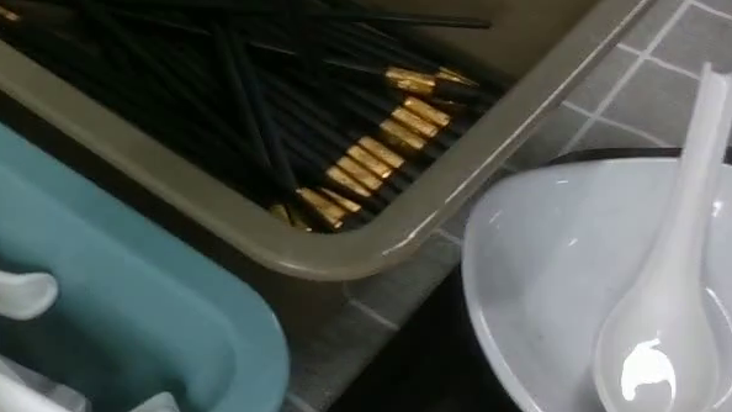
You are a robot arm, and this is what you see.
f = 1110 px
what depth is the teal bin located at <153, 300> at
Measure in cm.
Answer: 31.6cm
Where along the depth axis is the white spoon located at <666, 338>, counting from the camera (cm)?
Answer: 39.3cm
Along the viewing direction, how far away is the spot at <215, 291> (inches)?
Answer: 12.0in
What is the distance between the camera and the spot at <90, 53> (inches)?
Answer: 18.6in
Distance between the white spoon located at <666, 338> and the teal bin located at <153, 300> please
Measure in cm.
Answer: 17.9cm
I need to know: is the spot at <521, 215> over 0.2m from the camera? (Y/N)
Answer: Y
